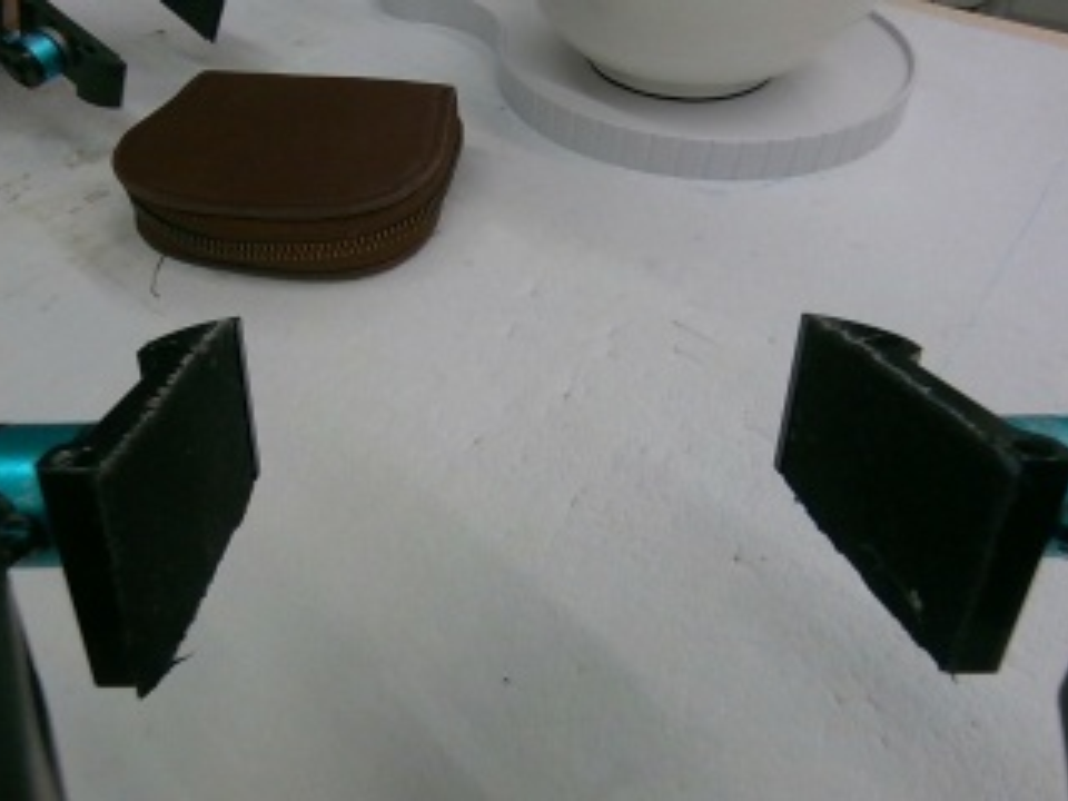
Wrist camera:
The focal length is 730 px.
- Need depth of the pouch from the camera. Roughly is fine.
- 217 millimetres
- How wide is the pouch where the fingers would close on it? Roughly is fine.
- 103 millimetres
